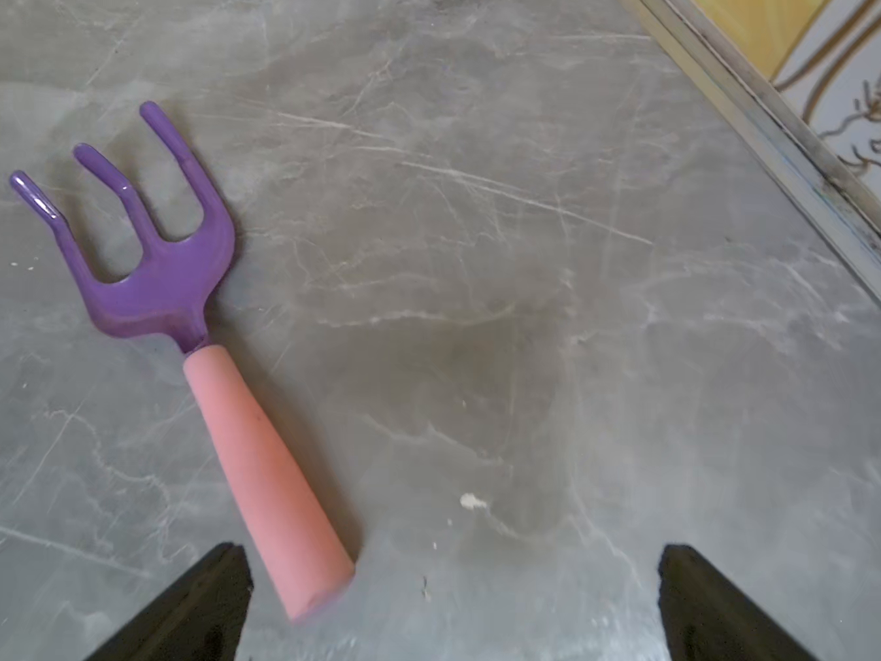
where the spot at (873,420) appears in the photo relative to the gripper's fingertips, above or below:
above
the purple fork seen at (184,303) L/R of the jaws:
left
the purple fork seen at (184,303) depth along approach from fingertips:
10.8 centimetres
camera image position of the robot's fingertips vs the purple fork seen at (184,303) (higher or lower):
lower
